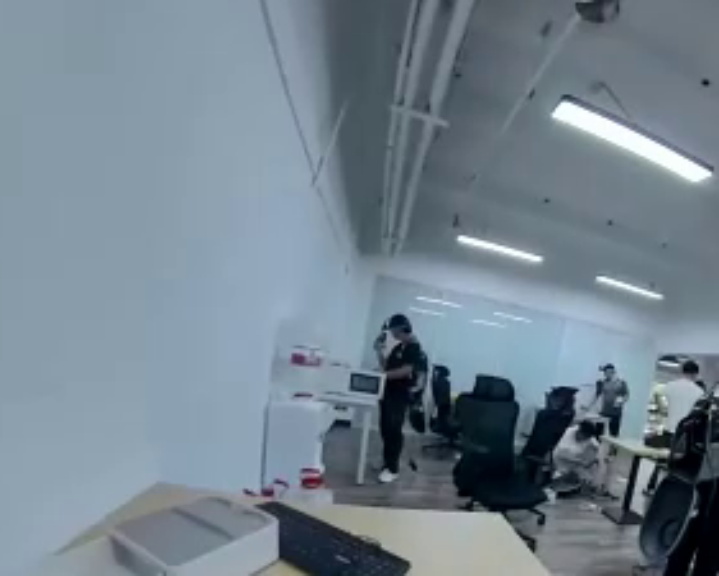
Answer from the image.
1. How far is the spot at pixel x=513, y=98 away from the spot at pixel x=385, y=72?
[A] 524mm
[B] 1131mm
[B]
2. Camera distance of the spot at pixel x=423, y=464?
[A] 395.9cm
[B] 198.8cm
[A]
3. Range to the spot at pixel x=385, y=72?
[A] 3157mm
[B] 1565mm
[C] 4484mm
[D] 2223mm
[A]
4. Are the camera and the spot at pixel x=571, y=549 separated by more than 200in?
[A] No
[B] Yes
[A]
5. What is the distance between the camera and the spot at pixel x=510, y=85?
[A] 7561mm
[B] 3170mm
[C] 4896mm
[B]
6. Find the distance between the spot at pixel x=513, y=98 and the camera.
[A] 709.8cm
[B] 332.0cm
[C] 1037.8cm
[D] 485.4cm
[B]
